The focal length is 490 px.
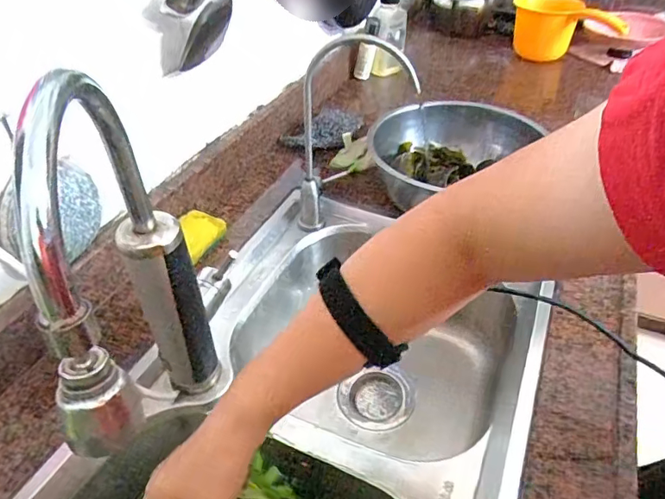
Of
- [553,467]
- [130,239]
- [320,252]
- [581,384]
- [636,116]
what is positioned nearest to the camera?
[636,116]

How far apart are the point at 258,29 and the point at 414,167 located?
629mm

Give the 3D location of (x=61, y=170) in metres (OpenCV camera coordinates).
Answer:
(-0.281, -0.082, 0.509)

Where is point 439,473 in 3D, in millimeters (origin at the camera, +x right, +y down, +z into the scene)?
(101, 213, 467)

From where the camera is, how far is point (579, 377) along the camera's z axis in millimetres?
502

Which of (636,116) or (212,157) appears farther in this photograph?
(212,157)

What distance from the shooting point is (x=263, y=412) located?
0.340 metres

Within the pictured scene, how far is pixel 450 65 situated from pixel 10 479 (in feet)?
3.797

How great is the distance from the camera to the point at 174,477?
13.00 inches

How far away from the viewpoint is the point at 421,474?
46.7 centimetres

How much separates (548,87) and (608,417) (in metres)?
0.815

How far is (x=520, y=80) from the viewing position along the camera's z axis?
1.081 m

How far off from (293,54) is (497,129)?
593mm

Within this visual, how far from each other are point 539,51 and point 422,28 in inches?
13.39

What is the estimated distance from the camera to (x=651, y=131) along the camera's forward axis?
7.39 inches

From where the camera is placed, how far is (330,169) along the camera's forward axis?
0.807 metres

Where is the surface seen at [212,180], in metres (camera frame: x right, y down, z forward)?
(-0.178, -0.104, 0.732)

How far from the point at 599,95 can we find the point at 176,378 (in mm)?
1038

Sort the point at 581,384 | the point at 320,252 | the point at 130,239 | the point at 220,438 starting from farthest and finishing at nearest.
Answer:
the point at 320,252, the point at 581,384, the point at 130,239, the point at 220,438

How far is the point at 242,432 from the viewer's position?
13.32 inches

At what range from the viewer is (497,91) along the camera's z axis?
104.3 cm

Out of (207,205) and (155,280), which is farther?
(207,205)
